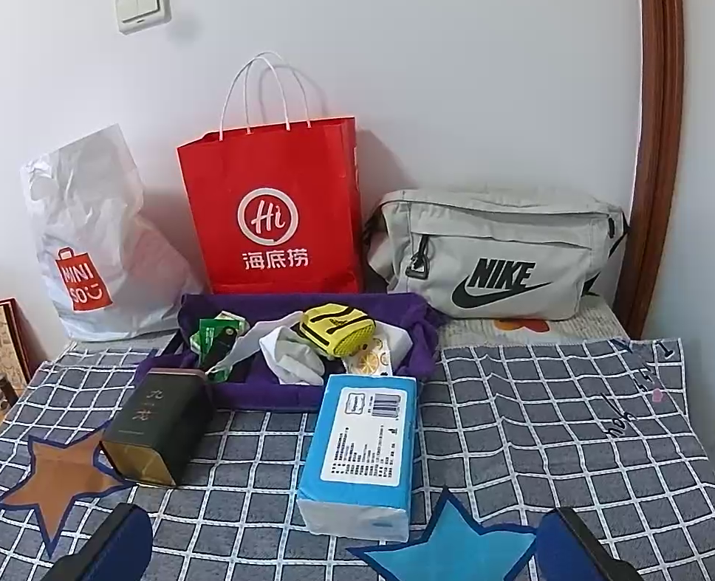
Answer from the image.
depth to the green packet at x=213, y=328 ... 0.588m
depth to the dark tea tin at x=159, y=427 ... 0.396m
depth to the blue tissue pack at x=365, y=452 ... 0.364m
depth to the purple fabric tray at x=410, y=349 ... 0.534m
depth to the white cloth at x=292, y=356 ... 0.502m
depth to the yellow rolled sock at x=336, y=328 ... 0.513m
